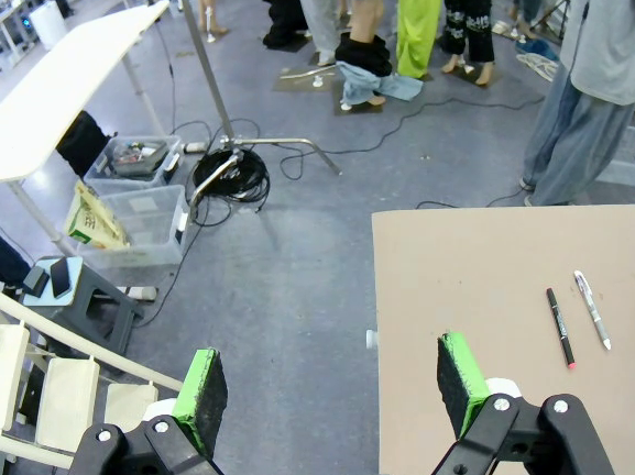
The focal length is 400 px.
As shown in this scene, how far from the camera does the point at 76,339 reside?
1036 mm

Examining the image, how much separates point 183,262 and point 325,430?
994 mm

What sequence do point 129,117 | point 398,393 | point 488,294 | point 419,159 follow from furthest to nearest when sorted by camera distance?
point 129,117 > point 419,159 > point 488,294 > point 398,393

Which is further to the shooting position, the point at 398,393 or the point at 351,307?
the point at 351,307

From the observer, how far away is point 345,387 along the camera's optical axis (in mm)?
1357

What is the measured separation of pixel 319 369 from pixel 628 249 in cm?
111.2

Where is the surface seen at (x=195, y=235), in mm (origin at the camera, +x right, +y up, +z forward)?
(-589, 9, 1864)

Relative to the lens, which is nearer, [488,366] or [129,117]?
[488,366]

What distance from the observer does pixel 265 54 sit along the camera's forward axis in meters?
2.863

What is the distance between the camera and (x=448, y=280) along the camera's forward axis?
0.582 metres

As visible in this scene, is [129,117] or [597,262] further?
[129,117]

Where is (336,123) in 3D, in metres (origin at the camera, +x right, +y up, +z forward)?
(0.108, 0.653, 2.224)

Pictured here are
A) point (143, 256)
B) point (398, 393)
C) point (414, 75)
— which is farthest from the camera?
point (414, 75)

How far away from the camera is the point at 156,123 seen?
2.104 meters

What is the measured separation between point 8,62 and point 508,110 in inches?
249.74

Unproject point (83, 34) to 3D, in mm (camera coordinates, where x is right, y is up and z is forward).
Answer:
(-1171, 1024, 1575)

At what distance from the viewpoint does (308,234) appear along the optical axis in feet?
5.851

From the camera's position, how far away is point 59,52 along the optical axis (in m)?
1.501

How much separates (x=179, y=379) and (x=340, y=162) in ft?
4.263

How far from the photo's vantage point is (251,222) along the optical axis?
1.866 meters

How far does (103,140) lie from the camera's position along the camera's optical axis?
2236 millimetres

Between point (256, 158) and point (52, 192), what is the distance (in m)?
1.484

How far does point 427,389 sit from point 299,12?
2947 millimetres
